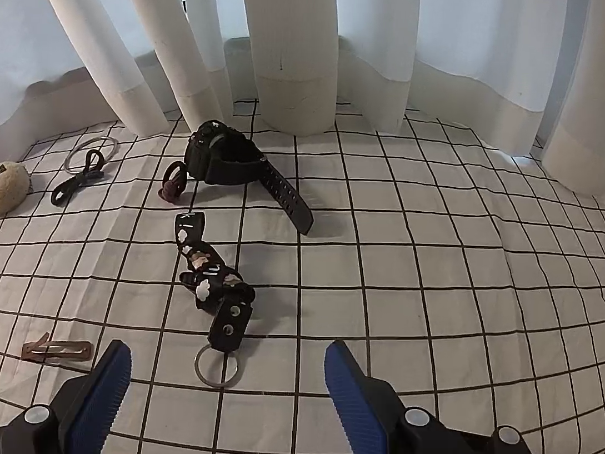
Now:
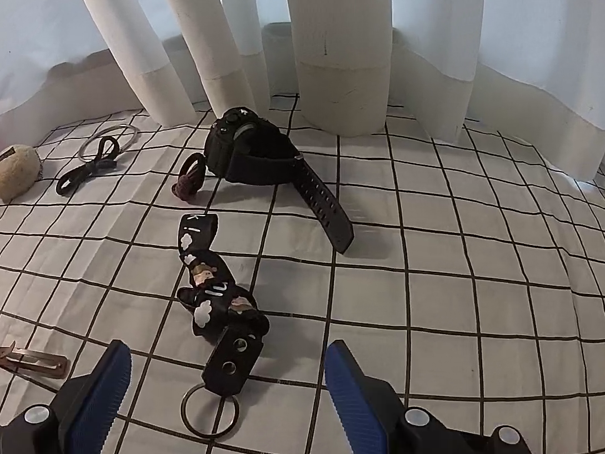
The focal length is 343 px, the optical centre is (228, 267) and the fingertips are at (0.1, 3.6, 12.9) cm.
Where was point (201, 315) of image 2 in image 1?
[202, 291]
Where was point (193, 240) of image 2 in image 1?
[188, 234]
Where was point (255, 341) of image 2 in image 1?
[246, 307]
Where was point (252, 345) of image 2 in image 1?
[244, 310]
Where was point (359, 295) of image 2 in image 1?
[321, 266]
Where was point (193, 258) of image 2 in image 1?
[189, 248]
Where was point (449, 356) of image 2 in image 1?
[398, 306]
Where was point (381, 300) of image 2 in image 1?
[339, 268]
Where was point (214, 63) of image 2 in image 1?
[188, 83]
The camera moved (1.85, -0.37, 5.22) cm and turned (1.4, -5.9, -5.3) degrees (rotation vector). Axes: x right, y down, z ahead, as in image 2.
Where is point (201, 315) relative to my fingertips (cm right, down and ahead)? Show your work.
Match in image 1: (202, 291)
Lens distortion: small
Without the rotation = (202, 291) rotated by (-1.4, 5.9, 5.3) degrees = (235, 298)
Shift in x = 235 − 201 = 34 px
Pixels from centre = 235 − 228 = 7 px
Depth = (focal length × move right − pixels from centre × move ahead) / shift = (343 × 1.85 − 7 × 5.22) / 34 = (634.55 − 36.54) / 34 = 598.01 / 34 = 17.6 cm
Right of the camera = (x − centre x) × depth / focal length = (201 − 228) × 17.6 / 343 = -1.4 cm
Down from the camera = (y − centre y) × depth / focal length = (315 − 267) × 17.6 / 343 = 2.5 cm
From the fingertips = (right, down, depth) − fingertips = (-1.4, 2.5, 17.6) − (0.1, 3.6, 12.9) = (-1.5, -1.1, 4.7) cm
Between the fingers? no
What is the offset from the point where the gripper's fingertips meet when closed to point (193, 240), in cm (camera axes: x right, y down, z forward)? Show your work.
Match in image 1: (188, 234)
Lens distortion: small
Without the rotation = (188, 234) rotated by (-1.4, 5.9, 5.3) degrees = (226, 241)
Shift in x = 226 − 193 = 33 px
Pixels from centre = 226 − 228 = -2 px
Depth = (focal length × move right − pixels from centre × move ahead) / shift = (343 × 1.85 − (-2) × 5.22) / 33 = (634.55 − (-10.44)) / 33 = 644.99 / 33 = 19.5 cm
Right of the camera = (x − centre x) × depth / focal length = (193 − 228) × 19.5 / 343 = -2.0 cm
Down from the camera = (y − centre y) × depth / focal length = (240 − 267) × 19.5 / 343 = -1.5 cm
From the fingertips = (right, down, depth) − fingertips = (-2.0, -1.5, 19.5) − (0.1, 3.6, 12.9) = (-2.1, -5.1, 6.6) cm
Between the fingers? no
